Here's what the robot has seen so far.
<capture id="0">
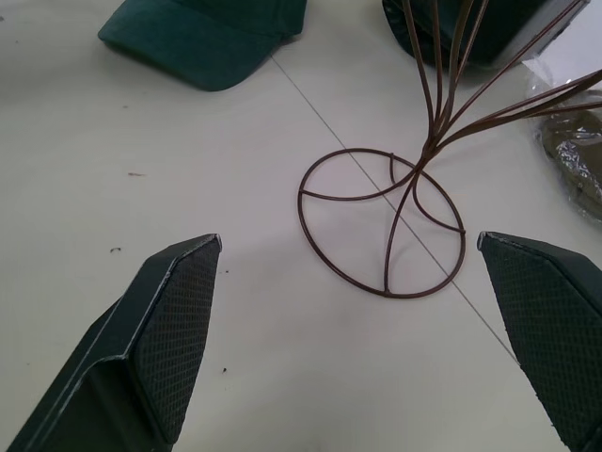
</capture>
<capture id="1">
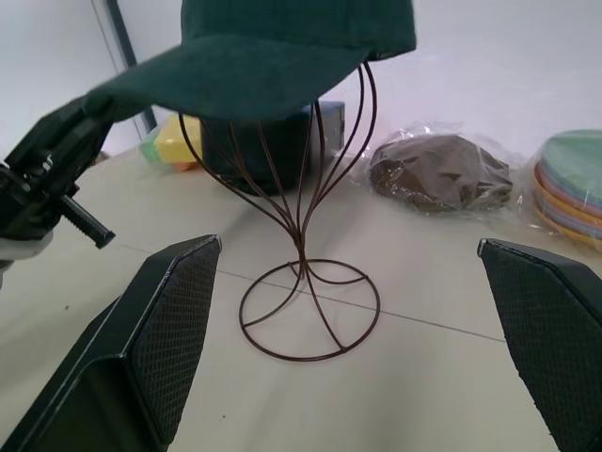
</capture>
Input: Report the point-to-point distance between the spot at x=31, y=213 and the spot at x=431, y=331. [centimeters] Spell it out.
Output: Thirty-five centimetres.
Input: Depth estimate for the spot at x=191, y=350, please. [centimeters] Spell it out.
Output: Eight centimetres.
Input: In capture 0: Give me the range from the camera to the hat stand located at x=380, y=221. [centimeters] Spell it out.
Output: Thirty-two centimetres.
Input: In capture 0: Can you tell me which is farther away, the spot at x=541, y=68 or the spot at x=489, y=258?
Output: The spot at x=541, y=68.
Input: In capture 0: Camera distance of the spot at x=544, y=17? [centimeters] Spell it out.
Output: Thirty-seven centimetres.
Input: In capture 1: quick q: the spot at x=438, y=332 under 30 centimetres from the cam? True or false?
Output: False.
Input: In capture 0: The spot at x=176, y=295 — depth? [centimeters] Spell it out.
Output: Seven centimetres.
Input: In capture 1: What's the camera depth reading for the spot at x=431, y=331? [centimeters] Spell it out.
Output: Thirty-six centimetres.
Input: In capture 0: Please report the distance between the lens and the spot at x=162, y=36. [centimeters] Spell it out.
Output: Thirty-four centimetres.
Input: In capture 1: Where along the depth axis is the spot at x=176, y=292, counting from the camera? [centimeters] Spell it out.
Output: Seven centimetres.
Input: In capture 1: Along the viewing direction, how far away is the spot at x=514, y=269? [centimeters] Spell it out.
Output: Nine centimetres.
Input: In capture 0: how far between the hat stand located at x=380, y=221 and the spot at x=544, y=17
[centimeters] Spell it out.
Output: Twenty-eight centimetres.
